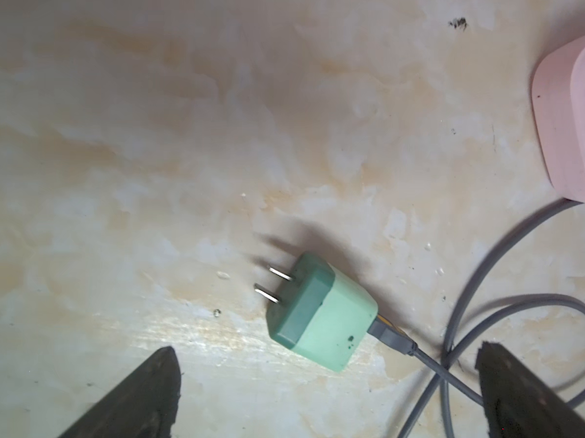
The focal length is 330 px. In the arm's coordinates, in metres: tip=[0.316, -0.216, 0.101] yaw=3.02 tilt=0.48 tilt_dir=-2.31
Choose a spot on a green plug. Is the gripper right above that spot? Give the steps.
Green plug: pixel (322, 309)
Going straight down, the gripper lands at: (278, 267)
Offset right in the image ≈ 0.018 m
Offset up in the image ≈ -0.014 m
Image right, in the arm's axes = (cos(yaw), sin(yaw)) = (cos(3.02), sin(3.02)) = (-0.993, 0.121)
Image up, in the arm's axes = (-sin(yaw), cos(yaw)) = (-0.121, -0.993)
Move = offset right · image right + offset up · image up = 0.018 · (-0.993, 0.121) + (-0.014) · (-0.121, -0.993) = (-0.016, 0.016) m
Goal = tip + move = (0.316, -0.216) + (-0.016, 0.016) = (0.300, -0.200) m
Length of the move = √((-0.016)² + 0.016²) = 0.023 m
Lined up (within 0.02 m)? 0.023 ≥ 0.02, so no
